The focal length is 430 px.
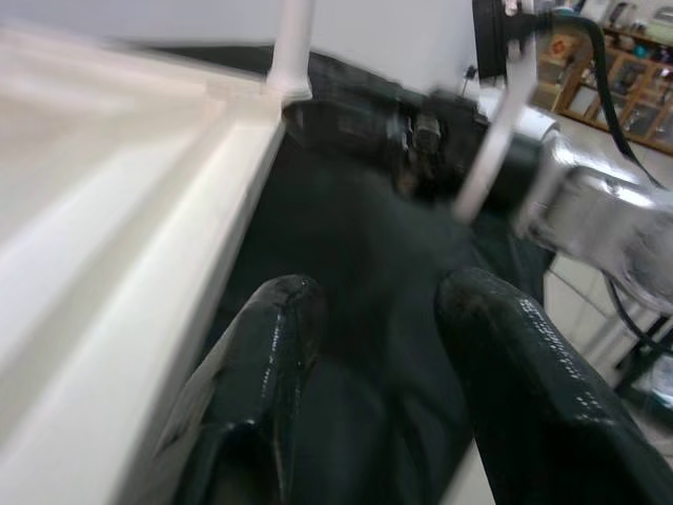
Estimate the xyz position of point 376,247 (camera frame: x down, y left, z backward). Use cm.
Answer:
(-0.3, -2.3, -29.5)

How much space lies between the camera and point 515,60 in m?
0.194

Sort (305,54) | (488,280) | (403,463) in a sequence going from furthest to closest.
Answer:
(305,54) → (403,463) → (488,280)

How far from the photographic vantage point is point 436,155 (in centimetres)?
22.4

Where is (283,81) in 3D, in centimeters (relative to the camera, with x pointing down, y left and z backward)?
(-17.2, 6.0, -43.2)

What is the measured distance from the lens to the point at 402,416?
0.203 metres

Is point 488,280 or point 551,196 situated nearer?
point 488,280

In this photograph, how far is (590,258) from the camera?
22.6cm

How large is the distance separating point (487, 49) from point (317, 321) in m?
0.164

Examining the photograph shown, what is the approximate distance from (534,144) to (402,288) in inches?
4.28

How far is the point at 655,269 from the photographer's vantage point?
0.212 metres

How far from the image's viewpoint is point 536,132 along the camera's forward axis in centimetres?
23.1

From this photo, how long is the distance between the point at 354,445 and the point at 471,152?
15.1cm

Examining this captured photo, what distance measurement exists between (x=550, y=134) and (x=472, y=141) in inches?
1.77

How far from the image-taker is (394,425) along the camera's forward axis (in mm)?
198

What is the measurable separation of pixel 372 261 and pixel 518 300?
20.5 centimetres

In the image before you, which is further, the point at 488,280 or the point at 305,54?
the point at 305,54

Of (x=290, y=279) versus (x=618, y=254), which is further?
(x=618, y=254)

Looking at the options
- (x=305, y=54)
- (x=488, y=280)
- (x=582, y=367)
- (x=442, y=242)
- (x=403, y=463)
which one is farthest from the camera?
(x=305, y=54)

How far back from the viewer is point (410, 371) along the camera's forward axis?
0.727 feet

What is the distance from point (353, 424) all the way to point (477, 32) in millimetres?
186

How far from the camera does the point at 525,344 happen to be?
2.60 inches

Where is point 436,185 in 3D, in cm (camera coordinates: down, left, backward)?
(-3.6, -5.1, -23.5)
